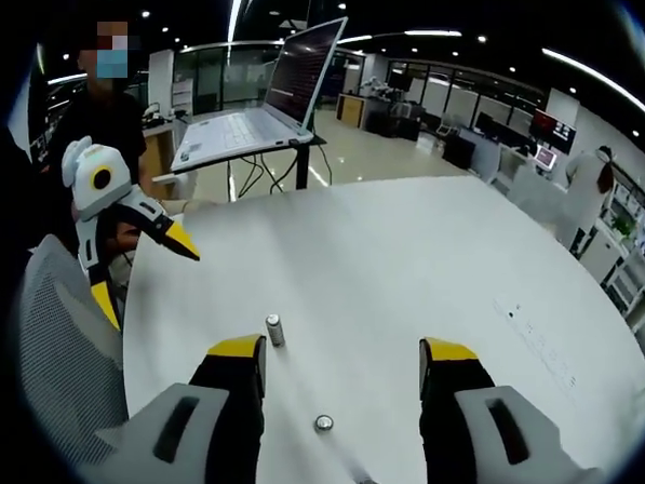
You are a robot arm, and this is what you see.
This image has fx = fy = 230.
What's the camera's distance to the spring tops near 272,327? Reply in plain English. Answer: Estimated at 22.8 centimetres.
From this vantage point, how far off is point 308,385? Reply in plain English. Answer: It's roughly 21.6 centimetres from the lens.
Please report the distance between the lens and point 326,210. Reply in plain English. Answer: 48.5 centimetres.
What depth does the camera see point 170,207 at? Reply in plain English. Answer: Estimated at 77.1 centimetres.
